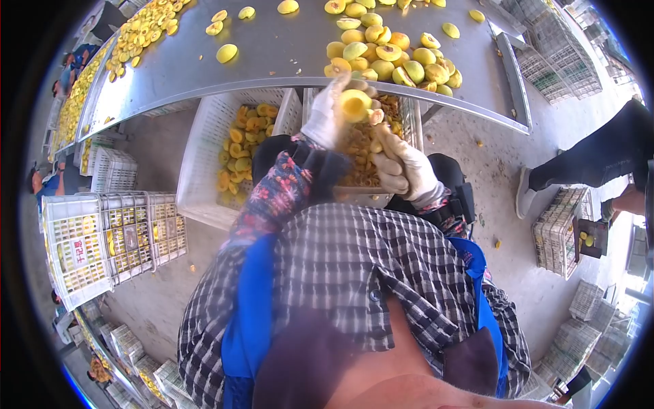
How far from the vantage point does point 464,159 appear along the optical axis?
2.731 ft

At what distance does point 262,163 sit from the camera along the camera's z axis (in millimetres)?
439

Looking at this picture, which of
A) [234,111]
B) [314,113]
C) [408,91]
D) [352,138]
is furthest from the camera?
[234,111]

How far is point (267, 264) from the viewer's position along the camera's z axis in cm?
20.8

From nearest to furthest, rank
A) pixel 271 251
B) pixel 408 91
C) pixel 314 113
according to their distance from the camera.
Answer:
1. pixel 271 251
2. pixel 314 113
3. pixel 408 91

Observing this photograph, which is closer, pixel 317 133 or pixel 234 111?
pixel 317 133

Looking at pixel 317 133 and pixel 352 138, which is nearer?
pixel 317 133

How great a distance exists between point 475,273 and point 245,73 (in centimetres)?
65.9

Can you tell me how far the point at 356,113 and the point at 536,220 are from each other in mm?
1207

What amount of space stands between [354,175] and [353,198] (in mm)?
150

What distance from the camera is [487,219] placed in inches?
33.25

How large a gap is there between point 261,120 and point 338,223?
75.2 cm

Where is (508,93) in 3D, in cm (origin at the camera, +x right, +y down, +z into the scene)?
(51.4, -36.3, 42.9)

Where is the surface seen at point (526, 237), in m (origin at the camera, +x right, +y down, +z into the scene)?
(1.021, 0.160, 0.841)

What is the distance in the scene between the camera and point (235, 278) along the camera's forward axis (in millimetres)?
188

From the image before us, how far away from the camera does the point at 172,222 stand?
2.606 ft

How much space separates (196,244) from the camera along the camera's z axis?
0.95 m

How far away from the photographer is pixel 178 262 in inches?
36.97

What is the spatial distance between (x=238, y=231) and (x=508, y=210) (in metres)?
1.15

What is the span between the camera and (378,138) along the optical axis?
0.31m

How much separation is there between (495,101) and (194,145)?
101.7 centimetres

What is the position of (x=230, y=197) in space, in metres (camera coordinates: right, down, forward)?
(-0.523, -0.049, 0.850)
